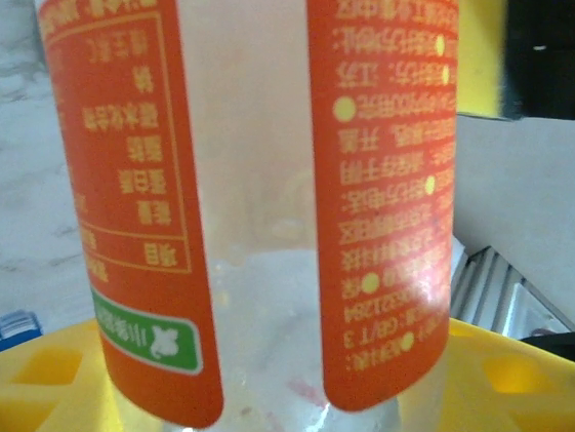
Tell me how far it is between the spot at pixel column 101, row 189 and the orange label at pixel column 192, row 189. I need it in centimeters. 1.1 cm
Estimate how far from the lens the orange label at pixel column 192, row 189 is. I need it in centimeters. 4.3 cm
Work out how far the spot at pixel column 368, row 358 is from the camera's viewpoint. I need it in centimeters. 5.0 cm
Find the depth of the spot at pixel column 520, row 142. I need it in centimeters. 58.9 cm
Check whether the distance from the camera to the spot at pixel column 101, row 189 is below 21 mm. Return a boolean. false
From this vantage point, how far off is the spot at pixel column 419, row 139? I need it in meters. 0.048 m
